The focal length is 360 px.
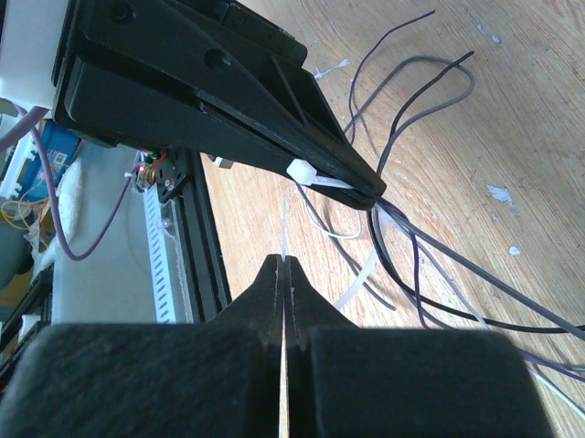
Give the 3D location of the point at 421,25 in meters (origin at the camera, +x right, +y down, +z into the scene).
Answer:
(0.098, -0.152, 0.275)

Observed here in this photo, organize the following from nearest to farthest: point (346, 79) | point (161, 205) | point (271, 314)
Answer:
point (271, 314)
point (346, 79)
point (161, 205)

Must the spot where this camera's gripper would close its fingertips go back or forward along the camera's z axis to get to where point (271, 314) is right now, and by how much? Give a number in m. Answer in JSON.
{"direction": "back", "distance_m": 0.064}

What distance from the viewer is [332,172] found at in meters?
0.142

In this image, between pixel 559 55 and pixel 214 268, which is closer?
pixel 559 55

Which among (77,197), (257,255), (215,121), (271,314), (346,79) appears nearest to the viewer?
(271,314)

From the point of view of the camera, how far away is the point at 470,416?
0.028 metres

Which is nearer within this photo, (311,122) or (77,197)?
(311,122)

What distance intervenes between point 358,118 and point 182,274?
0.263m

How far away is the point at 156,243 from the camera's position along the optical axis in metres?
0.468

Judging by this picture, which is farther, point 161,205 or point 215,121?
point 161,205

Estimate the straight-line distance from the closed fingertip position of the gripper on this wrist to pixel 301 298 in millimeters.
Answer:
54

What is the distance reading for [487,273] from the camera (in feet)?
0.685

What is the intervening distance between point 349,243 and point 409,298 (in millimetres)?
64

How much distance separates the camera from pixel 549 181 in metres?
0.198

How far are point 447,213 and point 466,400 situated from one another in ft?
0.727

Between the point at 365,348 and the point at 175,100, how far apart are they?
127mm

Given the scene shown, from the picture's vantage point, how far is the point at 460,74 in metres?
0.246

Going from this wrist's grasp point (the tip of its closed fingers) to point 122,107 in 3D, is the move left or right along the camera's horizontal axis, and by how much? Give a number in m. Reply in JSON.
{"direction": "left", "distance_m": 0.058}

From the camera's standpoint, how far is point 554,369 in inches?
6.98

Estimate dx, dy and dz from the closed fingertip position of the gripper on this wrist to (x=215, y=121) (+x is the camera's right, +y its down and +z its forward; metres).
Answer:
(-0.025, -0.057, -0.010)

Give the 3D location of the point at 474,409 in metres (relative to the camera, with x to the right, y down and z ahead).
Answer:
(0.015, 0.015, 0.029)

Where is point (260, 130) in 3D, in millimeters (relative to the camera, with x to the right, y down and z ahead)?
(-13, -35, 140)

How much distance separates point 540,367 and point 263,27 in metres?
0.218

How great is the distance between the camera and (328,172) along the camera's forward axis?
14.3 centimetres

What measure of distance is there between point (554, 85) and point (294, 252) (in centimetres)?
21.3

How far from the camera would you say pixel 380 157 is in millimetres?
276
